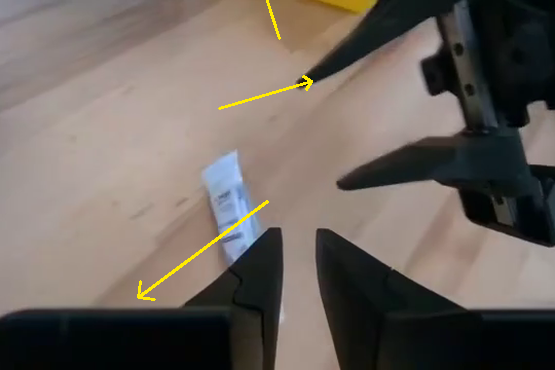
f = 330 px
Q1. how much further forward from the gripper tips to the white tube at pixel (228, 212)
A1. Approx. 93 mm.

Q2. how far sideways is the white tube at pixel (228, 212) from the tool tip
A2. 36 mm left.

